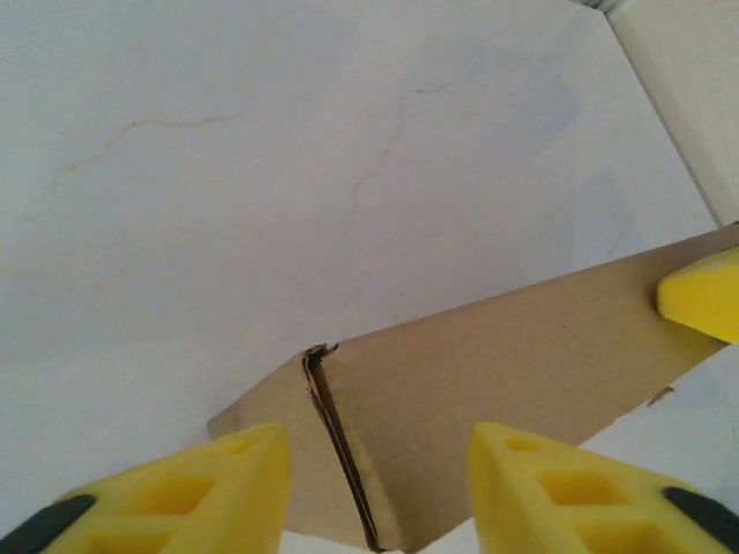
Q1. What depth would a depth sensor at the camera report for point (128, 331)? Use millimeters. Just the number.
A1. 242

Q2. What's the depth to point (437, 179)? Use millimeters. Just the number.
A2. 397

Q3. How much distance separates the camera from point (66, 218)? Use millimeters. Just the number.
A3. 249

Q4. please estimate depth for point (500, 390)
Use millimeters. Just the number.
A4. 135

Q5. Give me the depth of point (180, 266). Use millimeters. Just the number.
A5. 268

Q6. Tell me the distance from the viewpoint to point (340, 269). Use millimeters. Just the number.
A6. 317

